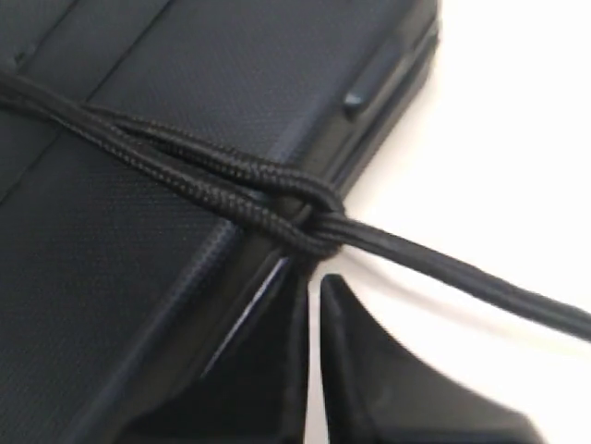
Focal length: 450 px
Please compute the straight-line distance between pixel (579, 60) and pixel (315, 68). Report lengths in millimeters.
122 mm

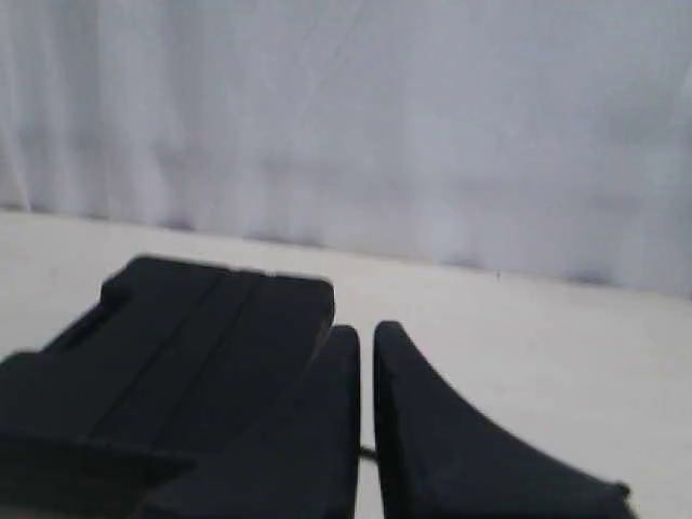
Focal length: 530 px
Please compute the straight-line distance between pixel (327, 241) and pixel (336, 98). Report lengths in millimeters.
202 mm

